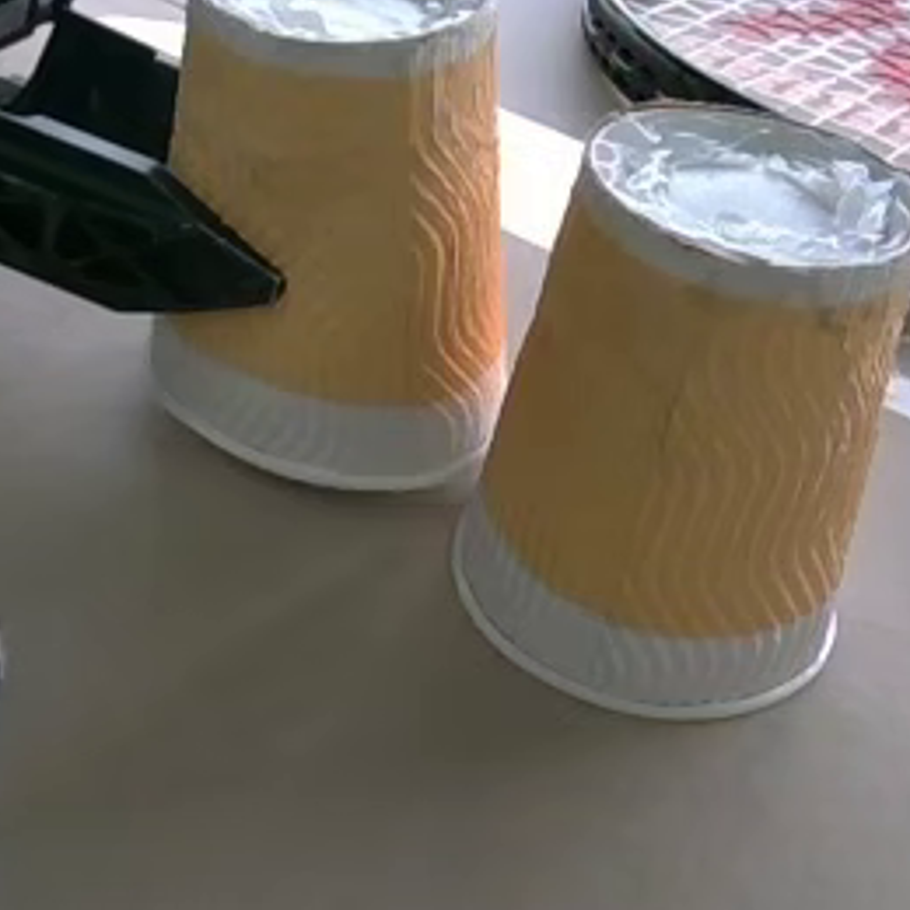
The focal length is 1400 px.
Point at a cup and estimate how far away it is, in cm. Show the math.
Pixel: (656, 530)
Edges: (609, 703), (785, 127)
Size in pixels = √((785 - 609)² + (703 - 127)²) = 602 px
Physical size ≈ 9.9 cm
Distance = focal length · physical size / size in pixels = 1400 · 9.9 / 602 = 23.0 cm
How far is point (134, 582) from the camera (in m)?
0.25
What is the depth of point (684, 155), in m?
0.22
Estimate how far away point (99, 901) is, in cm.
20.0
